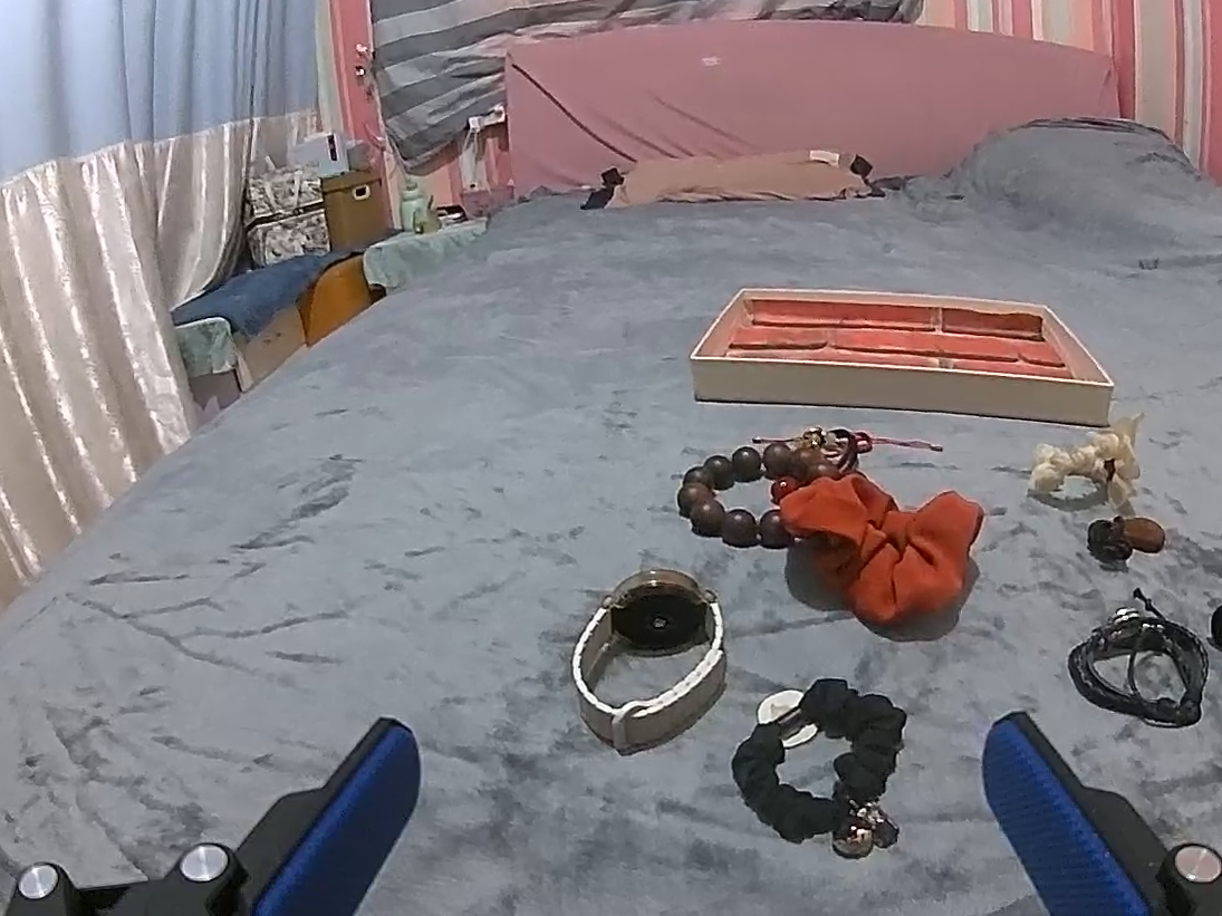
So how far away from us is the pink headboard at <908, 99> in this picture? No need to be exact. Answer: about 176cm
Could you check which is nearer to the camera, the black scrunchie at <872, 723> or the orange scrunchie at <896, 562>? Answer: the black scrunchie
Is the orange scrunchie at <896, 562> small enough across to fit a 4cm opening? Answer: no
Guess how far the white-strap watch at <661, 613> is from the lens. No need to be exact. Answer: about 30cm
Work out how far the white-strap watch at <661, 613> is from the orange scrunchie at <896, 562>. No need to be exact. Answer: about 11cm
